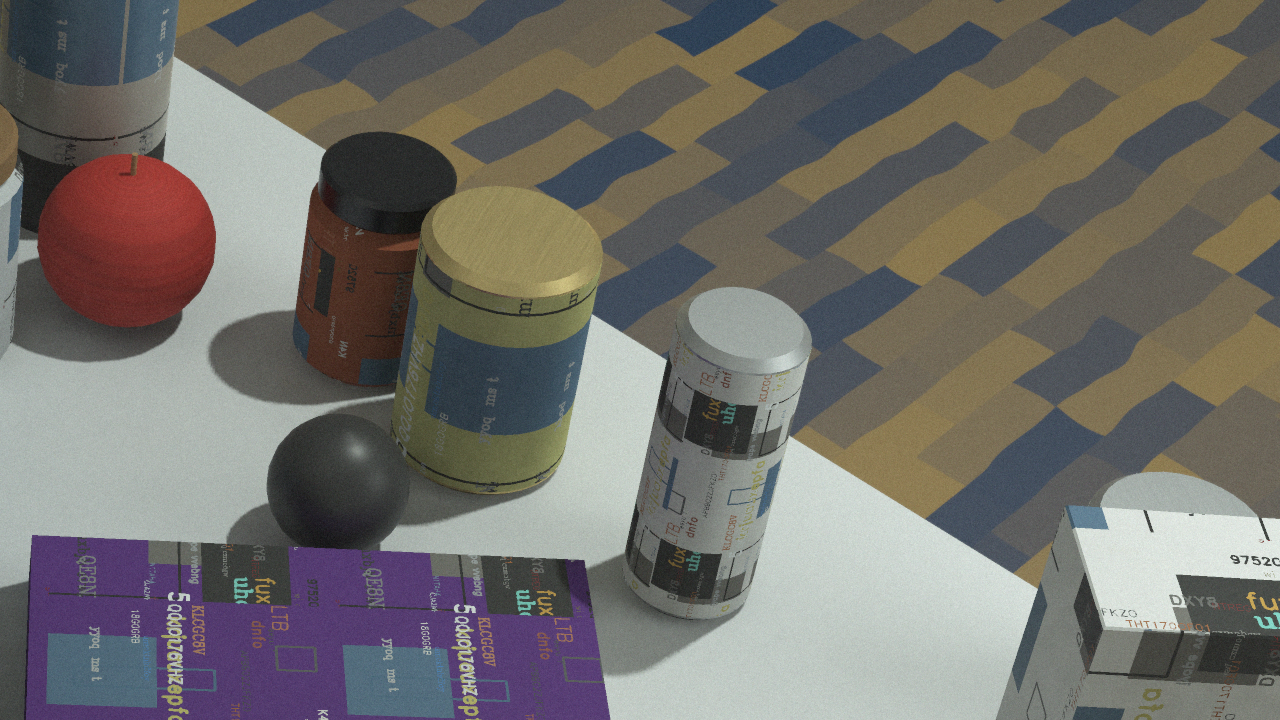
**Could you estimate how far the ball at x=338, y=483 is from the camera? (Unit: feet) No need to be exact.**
about 4 ft

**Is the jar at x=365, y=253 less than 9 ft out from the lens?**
yes

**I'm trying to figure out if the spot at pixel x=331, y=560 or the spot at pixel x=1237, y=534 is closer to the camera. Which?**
the spot at pixel x=1237, y=534

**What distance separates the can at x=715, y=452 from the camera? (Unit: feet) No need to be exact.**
about 4 ft

